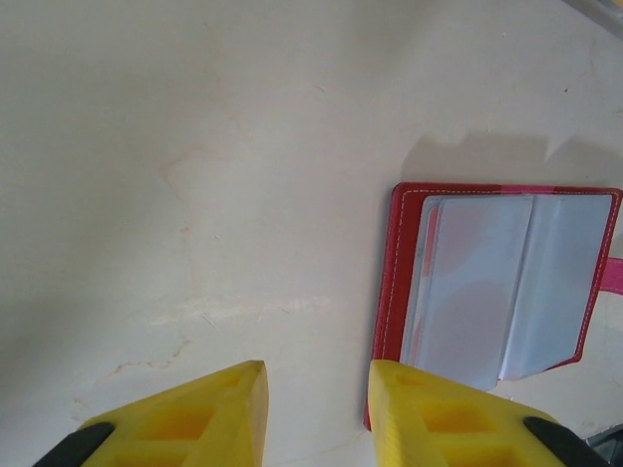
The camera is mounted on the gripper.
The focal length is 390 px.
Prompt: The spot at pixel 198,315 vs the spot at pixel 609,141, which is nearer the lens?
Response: spot at pixel 198,315

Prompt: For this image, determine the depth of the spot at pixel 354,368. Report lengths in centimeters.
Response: 16

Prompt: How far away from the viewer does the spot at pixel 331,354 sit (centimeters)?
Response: 15

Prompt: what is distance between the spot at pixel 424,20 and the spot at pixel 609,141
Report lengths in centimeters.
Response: 14

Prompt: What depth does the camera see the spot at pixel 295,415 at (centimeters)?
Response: 15

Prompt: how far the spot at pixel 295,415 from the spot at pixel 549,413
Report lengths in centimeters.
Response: 19

